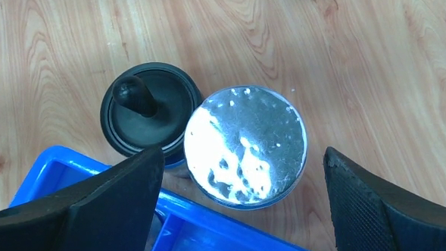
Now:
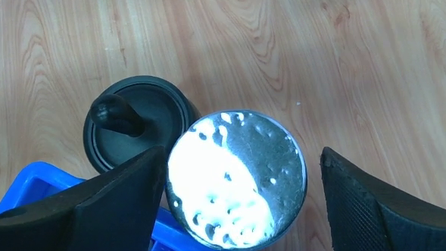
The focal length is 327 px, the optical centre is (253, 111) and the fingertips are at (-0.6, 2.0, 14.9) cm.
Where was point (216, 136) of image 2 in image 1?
[227, 108]
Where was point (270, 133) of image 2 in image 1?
[274, 104]
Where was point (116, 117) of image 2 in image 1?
[135, 96]
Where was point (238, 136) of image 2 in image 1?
[246, 107]
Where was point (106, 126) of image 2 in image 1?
[126, 104]
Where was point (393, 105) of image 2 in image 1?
[380, 88]
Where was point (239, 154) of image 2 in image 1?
[248, 123]
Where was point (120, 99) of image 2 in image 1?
[138, 80]
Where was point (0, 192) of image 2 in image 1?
[11, 181]
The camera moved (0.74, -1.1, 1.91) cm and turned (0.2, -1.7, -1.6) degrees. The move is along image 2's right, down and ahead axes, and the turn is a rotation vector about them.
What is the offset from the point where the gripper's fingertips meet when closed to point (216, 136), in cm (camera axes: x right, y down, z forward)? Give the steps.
Same point in image 1: (227, 108)
Lens distortion: small
Without the rotation = (227, 108) rotated by (-0.2, 1.7, 1.6) degrees = (237, 109)
Shift in y = 109 − 136 = -27 px
Pixels from centre = 109 − 111 = -2 px
Depth = (focal length × move down − pixels from centre × move ahead) / shift = (327 × (-1.1) − (-2) × 1.91) / (-27) = (-359.7 − (-3.82)) / (-27) = -355.88 / (-27) = 13.2 cm
Right of the camera = (x − centre x) × depth / focal length = (216 − 253) × 13.2 / 327 = -1.5 cm
Down from the camera = (y − centre y) × depth / focal length = (136 − 111) × 13.2 / 327 = 1.0 cm
Offset = (right, down, depth) − fingertips = (-1.5, 1.0, 13.2) − (-0.6, 2.0, 14.9) = (-0.9, -1.0, -1.7) cm
Is that point where the fingertips would close? no
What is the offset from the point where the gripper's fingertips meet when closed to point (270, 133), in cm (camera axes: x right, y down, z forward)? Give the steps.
Same point in image 1: (274, 104)
Lens distortion: small
Without the rotation = (274, 104) rotated by (-0.2, 1.7, 1.6) degrees = (284, 106)
Shift in y = 106 − 133 = -27 px
Pixels from centre = 106 − 111 = -5 px
Depth = (focal length × move down − pixels from centre × move ahead) / shift = (327 × (-1.1) − (-5) × 1.91) / (-27) = (-359.7 − (-9.55)) / (-27) = -350.15 / (-27) = 13.0 cm
Right of the camera = (x − centre x) × depth / focal length = (270 − 253) × 13.0 / 327 = 0.7 cm
Down from the camera = (y − centre y) × depth / focal length = (133 − 111) × 13.0 / 327 = 0.9 cm
Offset = (right, down, depth) − fingertips = (0.7, 0.9, 13.0) − (-0.6, 2.0, 14.9) = (1.3, -1.1, -1.9) cm
Is that point where the fingertips would close? no
